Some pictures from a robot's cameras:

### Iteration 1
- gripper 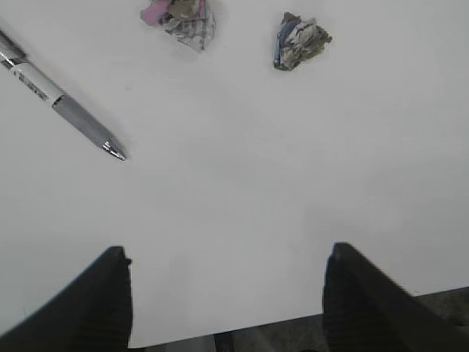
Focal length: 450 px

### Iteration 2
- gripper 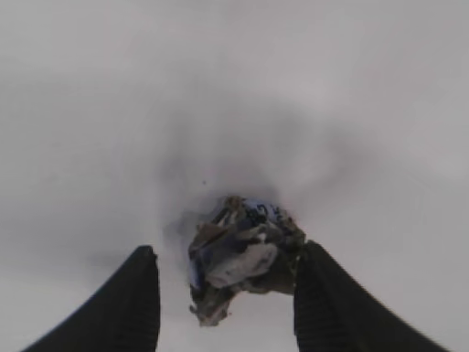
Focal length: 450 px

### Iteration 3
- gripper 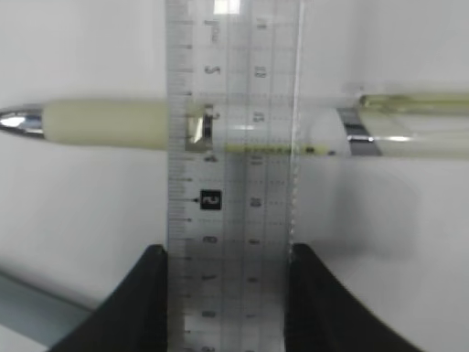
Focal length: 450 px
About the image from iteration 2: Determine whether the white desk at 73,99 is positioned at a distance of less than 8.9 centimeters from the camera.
no
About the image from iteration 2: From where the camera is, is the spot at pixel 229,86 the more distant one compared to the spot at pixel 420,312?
no

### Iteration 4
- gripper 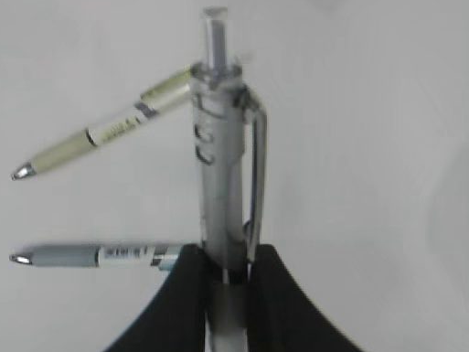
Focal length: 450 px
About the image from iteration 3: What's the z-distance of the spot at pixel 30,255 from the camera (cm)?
12.5 centimeters
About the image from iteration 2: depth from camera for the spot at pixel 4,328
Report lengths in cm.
13.7 centimeters
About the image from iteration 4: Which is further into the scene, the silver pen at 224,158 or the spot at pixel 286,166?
the spot at pixel 286,166
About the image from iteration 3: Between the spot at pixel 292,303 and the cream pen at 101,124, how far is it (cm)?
6.1 centimeters
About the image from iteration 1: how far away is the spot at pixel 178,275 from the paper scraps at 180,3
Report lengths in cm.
17.8 centimeters
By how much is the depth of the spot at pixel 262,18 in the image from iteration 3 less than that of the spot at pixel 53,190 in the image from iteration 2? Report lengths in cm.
2.8 centimeters
